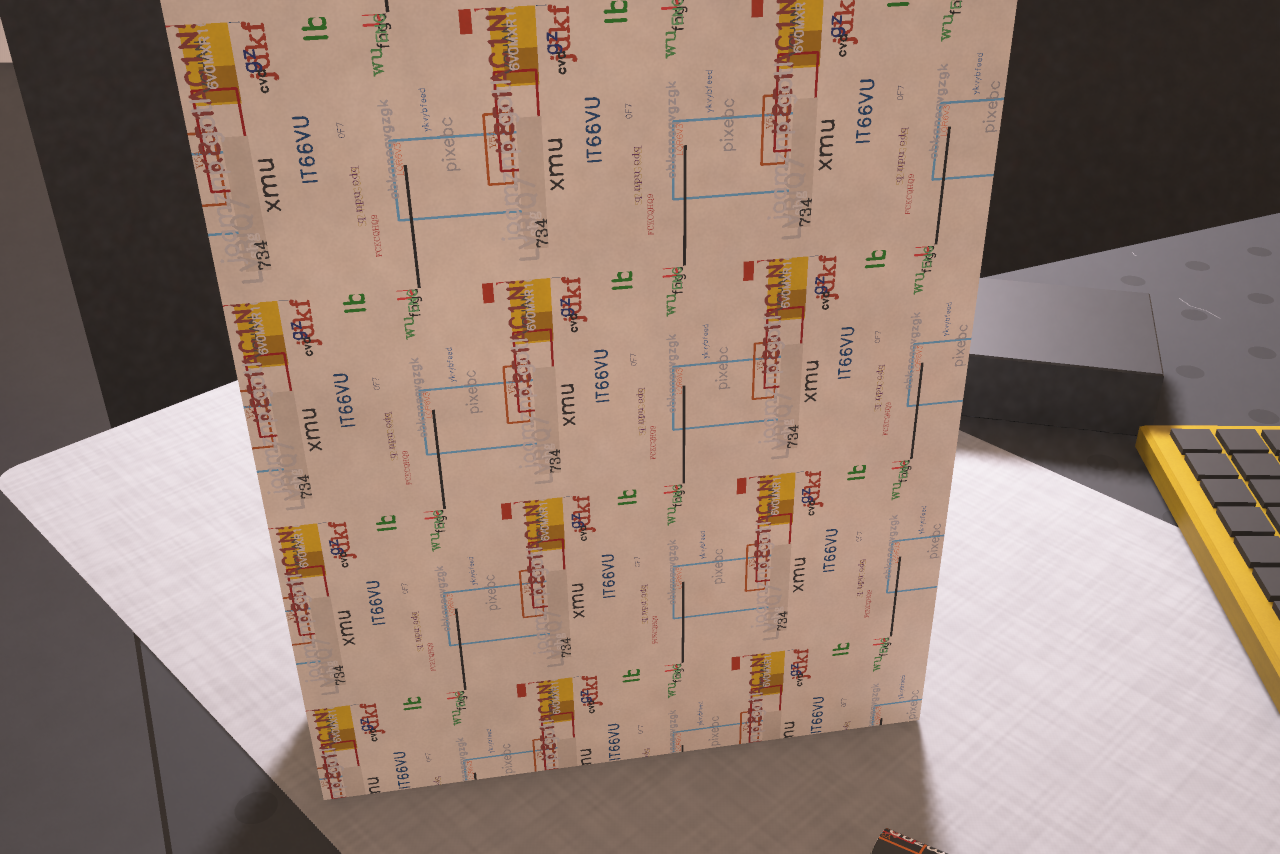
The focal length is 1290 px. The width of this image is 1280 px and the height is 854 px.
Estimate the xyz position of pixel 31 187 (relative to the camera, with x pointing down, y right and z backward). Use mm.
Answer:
(-481, -1223, -2593)

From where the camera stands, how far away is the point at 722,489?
36.3 cm

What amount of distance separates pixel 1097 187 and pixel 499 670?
0.936 m

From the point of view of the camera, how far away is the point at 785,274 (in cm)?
33.1

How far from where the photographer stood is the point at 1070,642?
0.458 metres

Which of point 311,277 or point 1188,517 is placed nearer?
point 311,277

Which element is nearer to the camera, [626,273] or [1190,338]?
[626,273]

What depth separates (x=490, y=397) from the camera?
33.5cm

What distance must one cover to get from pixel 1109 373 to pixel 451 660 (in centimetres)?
32.9

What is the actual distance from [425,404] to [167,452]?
0.285 meters

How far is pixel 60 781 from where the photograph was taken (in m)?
1.243

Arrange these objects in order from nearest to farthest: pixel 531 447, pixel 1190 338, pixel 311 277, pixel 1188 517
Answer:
pixel 311 277, pixel 531 447, pixel 1188 517, pixel 1190 338

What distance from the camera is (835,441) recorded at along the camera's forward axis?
36.1cm

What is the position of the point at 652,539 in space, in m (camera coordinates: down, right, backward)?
(0.032, 0.004, -0.368)

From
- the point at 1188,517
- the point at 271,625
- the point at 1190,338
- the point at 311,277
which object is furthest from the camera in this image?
the point at 1190,338

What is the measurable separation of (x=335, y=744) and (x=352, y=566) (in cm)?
6.7

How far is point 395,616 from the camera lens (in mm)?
367

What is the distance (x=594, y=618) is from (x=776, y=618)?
0.056 m

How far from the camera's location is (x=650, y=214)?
1.038 feet

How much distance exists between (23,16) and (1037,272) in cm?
60.0

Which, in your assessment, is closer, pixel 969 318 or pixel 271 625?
pixel 969 318

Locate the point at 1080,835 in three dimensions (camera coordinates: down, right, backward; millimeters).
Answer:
(122, 131, -385)

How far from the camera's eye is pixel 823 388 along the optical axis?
13.83 inches
